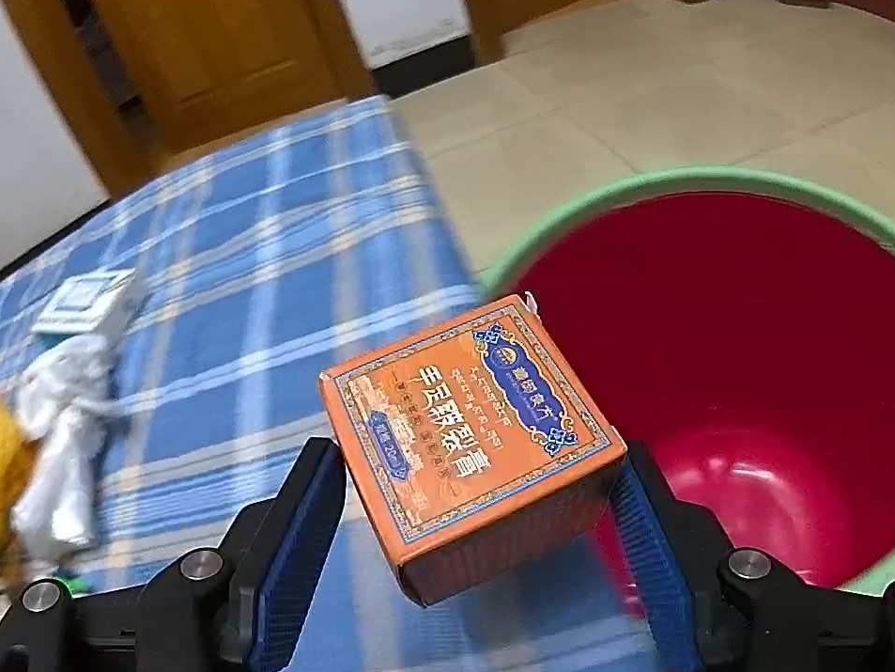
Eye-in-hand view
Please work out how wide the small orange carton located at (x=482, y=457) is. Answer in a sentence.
From the image, the width of the small orange carton located at (x=482, y=457) is estimated at 1.8 in.
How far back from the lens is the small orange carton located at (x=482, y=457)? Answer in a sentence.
The small orange carton located at (x=482, y=457) is at a depth of 3.9 in.
